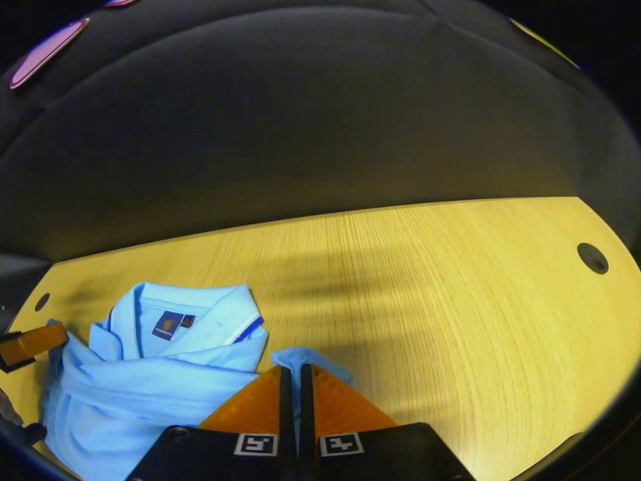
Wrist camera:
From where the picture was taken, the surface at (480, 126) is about 17.9 cm away.
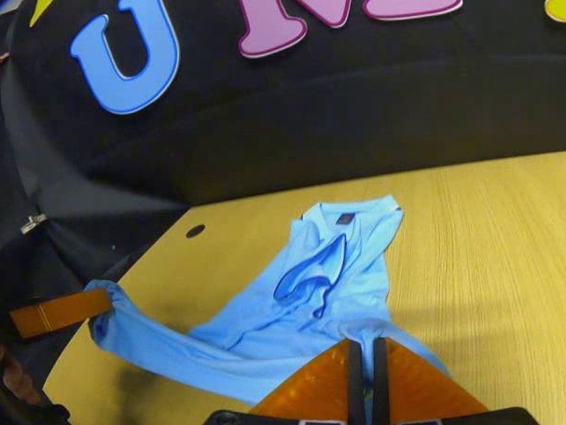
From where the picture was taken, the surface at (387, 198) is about 48.4 cm away.
